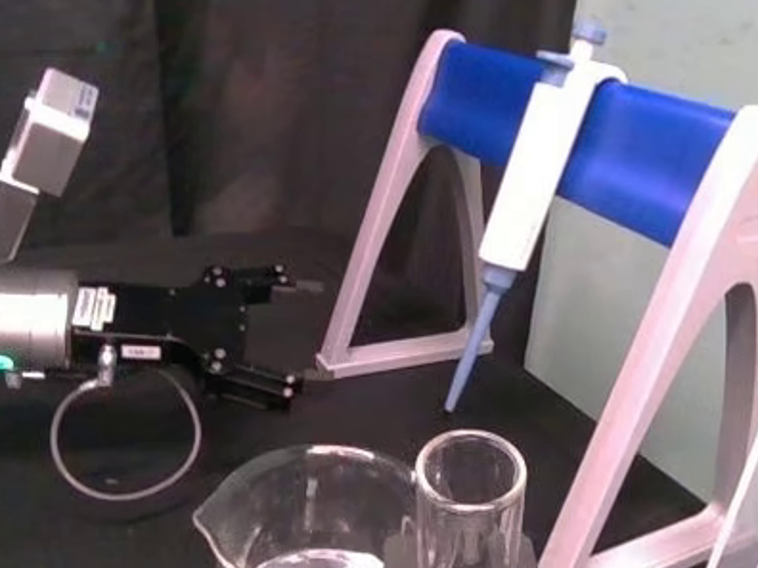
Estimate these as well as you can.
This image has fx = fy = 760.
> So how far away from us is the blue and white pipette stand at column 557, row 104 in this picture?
About 404 millimetres.
